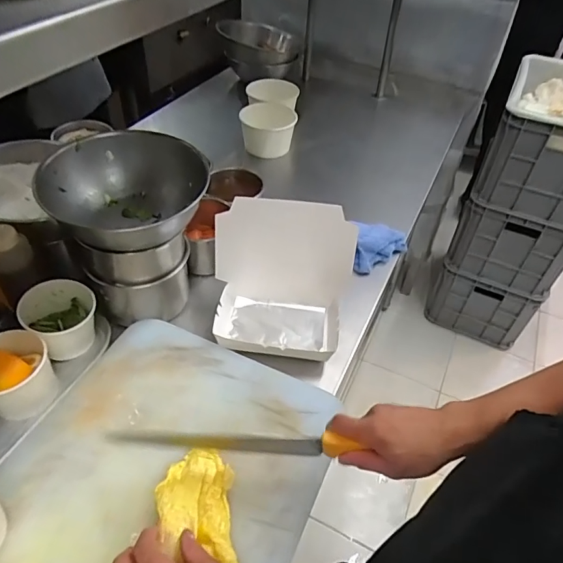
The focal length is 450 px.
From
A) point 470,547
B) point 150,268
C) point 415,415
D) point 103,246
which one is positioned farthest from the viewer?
point 150,268

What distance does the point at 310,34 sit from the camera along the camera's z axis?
1300 mm

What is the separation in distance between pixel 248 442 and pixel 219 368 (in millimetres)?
161

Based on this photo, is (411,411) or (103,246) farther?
(103,246)

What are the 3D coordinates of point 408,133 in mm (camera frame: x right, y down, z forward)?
(374, -436, 1315)

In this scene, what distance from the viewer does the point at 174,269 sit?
2.197 ft

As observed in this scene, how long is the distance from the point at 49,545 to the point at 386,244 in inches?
25.74

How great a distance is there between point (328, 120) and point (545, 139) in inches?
23.64

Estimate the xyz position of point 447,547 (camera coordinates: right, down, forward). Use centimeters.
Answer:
(12.0, 19.1, 32.2)

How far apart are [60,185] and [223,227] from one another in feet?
0.747

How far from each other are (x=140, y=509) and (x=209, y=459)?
0.089 m

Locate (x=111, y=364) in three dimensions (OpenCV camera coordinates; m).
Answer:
(-0.234, 0.114, 0.614)

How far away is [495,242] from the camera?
4.785 feet

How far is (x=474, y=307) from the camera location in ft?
5.464

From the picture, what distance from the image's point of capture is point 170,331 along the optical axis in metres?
0.661

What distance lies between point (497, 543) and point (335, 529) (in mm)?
1121

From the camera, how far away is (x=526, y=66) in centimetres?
152.1

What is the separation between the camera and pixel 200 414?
57.9 cm

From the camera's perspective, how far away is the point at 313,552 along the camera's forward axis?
1222mm

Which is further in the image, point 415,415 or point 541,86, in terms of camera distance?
point 541,86

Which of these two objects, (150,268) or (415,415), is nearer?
(415,415)

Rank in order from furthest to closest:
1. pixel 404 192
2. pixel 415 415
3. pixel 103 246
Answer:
pixel 404 192
pixel 103 246
pixel 415 415

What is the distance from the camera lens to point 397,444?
449 millimetres
